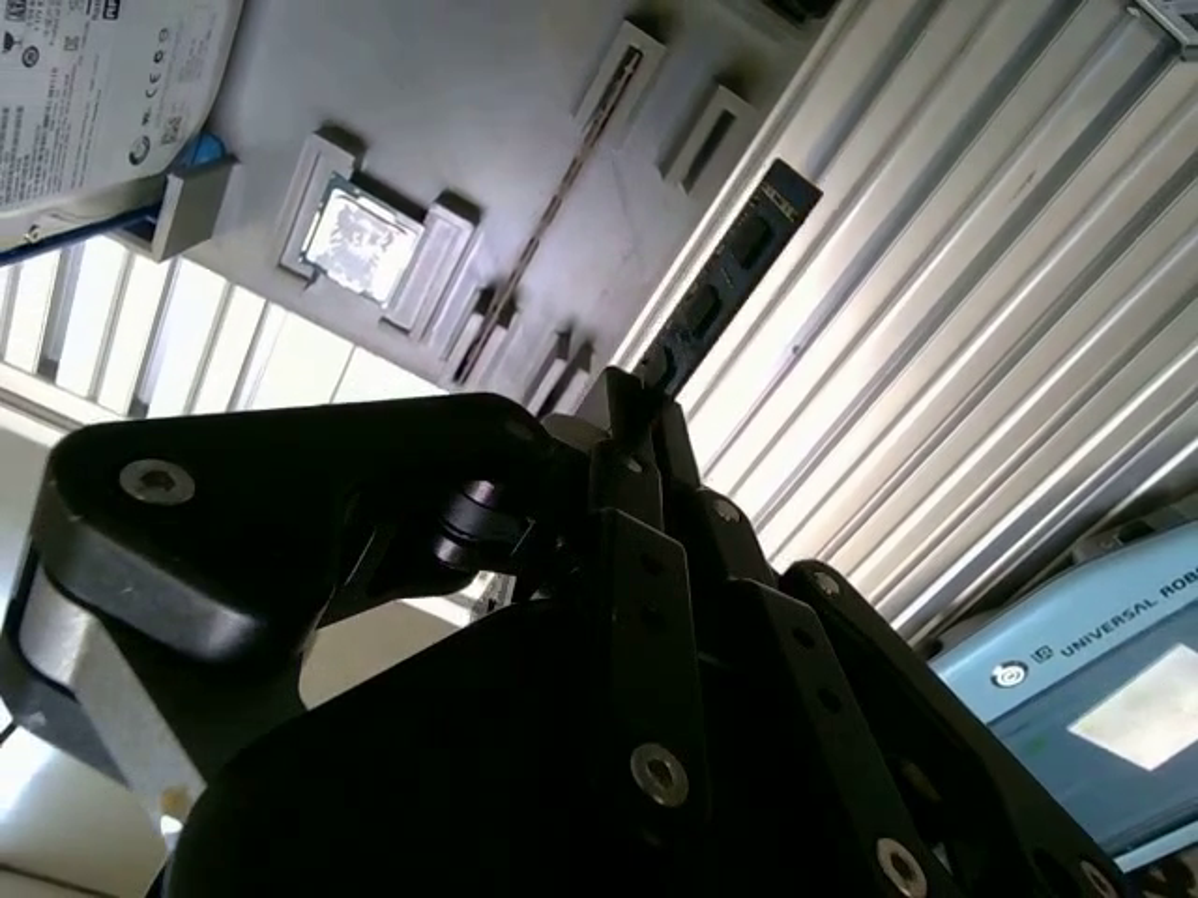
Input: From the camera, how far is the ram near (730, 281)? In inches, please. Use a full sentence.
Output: In camera coordinates, the ram near (730, 281) has a depth of 5.4 inches.
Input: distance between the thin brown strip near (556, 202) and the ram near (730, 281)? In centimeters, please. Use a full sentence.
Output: A string stretched from the thin brown strip near (556, 202) to the ram near (730, 281) would measure 15.7 centimeters.
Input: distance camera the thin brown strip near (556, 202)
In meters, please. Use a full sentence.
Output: The thin brown strip near (556, 202) sits 0.277 meters from the camera.
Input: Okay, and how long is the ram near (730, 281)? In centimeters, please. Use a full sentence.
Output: The maximum extent of the ram near (730, 281) is roughly 4.8 centimeters.
